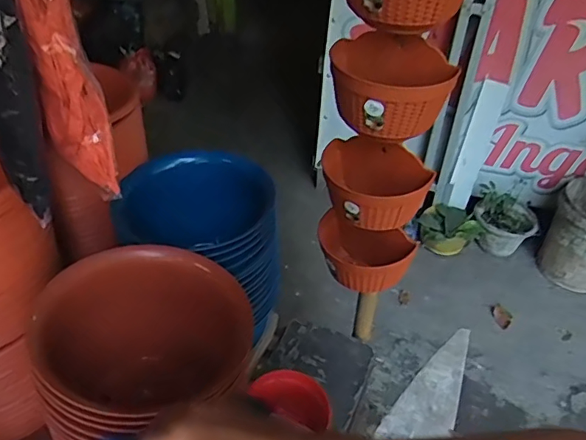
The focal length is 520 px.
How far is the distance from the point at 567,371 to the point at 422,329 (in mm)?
483

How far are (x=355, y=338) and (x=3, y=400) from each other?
0.79 metres

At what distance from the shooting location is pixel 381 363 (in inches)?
68.13

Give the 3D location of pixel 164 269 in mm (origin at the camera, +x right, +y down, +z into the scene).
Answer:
(-202, 78, 812)

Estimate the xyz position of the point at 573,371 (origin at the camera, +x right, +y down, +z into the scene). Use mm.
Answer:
(936, 506, 1727)

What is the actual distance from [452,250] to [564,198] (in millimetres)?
478

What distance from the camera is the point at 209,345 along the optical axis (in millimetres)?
839

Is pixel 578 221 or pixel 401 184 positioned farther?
pixel 578 221

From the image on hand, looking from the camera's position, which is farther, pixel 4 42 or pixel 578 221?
pixel 578 221

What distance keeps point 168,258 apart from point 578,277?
1722 millimetres

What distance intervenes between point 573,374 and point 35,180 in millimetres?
1766

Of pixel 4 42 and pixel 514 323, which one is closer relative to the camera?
pixel 4 42

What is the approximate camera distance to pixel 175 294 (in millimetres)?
824

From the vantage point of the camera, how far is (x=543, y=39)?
181.2 cm

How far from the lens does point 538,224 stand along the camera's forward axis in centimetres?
205.0

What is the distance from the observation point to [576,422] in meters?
1.61

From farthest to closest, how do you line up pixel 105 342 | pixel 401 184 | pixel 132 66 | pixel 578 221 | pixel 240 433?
1. pixel 132 66
2. pixel 578 221
3. pixel 401 184
4. pixel 105 342
5. pixel 240 433

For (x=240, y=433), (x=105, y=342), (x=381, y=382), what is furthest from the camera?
(x=381, y=382)

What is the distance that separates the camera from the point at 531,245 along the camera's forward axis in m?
2.08

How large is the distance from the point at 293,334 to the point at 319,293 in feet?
2.22

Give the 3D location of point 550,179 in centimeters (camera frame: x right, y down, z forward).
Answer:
(103.8, -16.5, 208.5)

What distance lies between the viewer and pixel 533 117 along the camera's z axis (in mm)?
1959

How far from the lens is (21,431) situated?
33.92 inches
